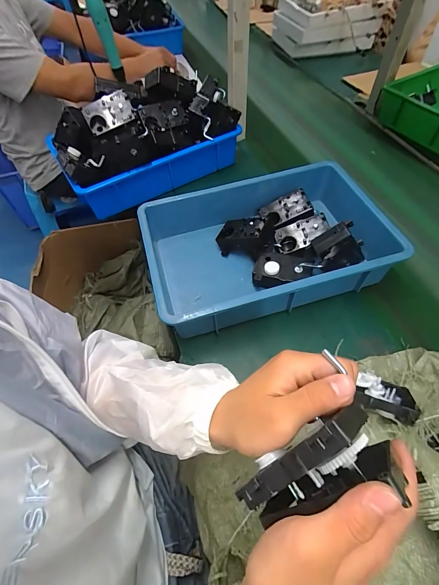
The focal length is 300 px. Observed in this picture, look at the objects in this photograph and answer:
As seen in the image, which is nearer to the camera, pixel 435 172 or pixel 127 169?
pixel 127 169

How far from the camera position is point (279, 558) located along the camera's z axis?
0.18 metres

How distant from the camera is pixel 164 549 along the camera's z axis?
1.362 feet

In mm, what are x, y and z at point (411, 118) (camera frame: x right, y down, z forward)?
(536, -488, 830)

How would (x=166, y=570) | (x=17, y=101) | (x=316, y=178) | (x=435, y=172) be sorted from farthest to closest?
(x=17, y=101) > (x=435, y=172) > (x=316, y=178) > (x=166, y=570)

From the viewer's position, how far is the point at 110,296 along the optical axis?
4.162ft

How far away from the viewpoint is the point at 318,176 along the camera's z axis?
0.62 metres

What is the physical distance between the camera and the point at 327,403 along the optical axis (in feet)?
0.68

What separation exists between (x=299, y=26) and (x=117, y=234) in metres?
1.12

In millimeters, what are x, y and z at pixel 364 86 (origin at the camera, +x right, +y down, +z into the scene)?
(533, -754, 1087)

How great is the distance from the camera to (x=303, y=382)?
0.730 ft

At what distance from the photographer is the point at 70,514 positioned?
244mm

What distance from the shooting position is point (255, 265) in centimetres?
57.3

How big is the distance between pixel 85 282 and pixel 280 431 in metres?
1.36

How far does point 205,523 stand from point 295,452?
0.836 feet

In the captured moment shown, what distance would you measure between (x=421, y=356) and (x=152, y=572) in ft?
1.60

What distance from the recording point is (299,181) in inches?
24.94

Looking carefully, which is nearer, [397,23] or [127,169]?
[127,169]

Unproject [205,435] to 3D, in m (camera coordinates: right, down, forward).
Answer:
(-0.012, 0.123, 0.254)

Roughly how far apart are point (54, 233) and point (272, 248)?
975mm

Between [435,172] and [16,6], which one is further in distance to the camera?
[16,6]

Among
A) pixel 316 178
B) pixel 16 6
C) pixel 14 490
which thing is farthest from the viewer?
pixel 16 6

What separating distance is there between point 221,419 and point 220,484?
19.4cm
